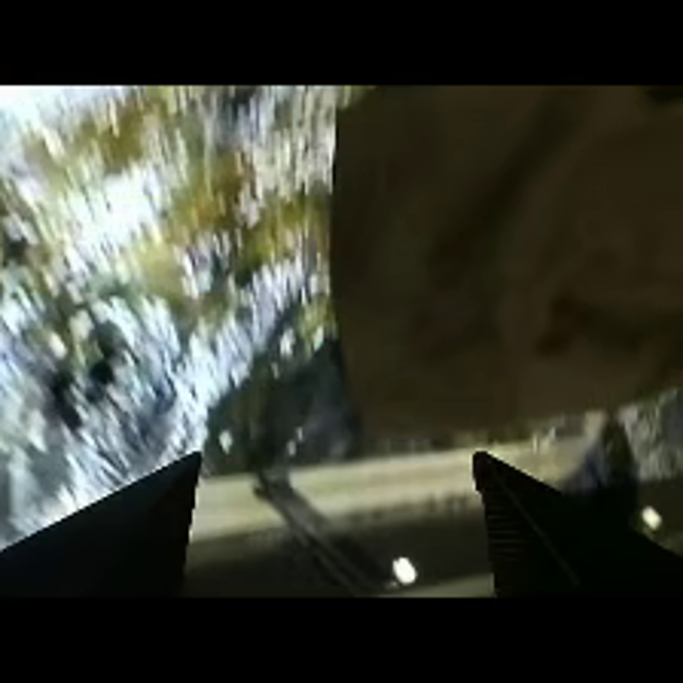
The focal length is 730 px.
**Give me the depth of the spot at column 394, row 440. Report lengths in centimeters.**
32.4 cm

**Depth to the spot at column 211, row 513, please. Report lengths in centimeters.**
29.6 cm

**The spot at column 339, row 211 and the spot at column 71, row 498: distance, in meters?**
0.155 m

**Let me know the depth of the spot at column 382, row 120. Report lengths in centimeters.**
30.8 cm

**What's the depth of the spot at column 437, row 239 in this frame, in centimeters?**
32.3 cm

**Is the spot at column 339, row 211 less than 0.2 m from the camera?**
No

